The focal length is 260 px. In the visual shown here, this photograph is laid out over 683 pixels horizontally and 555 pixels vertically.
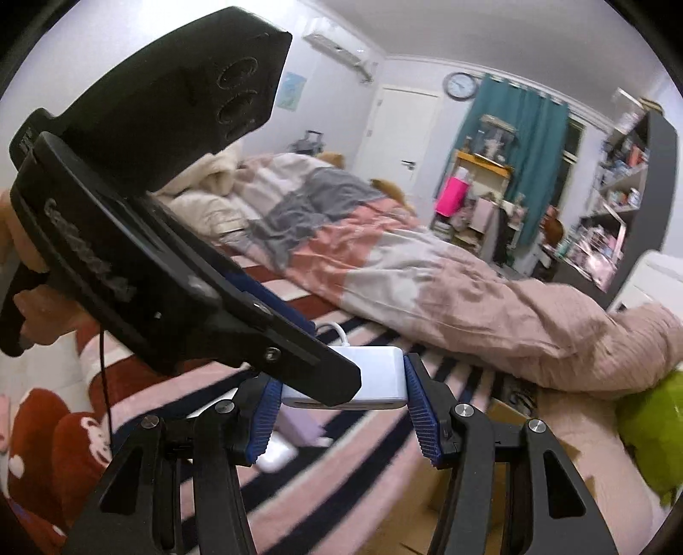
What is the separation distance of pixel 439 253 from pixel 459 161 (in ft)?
7.672

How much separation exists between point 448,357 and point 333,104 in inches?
118.58

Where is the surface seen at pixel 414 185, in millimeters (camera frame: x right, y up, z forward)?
(869, 1251, 2867)

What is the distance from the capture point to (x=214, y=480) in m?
0.048

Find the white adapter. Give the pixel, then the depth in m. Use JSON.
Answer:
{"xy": [380, 372], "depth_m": 0.112}

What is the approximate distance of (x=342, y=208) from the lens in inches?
27.95

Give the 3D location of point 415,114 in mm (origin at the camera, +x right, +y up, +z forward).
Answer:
(903, 2156, 2593)

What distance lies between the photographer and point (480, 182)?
230.9 cm

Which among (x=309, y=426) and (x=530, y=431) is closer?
(x=530, y=431)

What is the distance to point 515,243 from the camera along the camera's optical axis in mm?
2166

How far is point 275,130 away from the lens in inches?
86.23

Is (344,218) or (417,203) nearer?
(344,218)

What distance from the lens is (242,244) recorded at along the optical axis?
25.52 inches

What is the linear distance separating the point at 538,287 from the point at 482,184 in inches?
93.52

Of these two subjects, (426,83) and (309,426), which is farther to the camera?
(426,83)

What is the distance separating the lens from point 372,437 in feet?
1.037

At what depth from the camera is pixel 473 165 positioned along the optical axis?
226.7 centimetres

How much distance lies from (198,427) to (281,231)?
646 millimetres
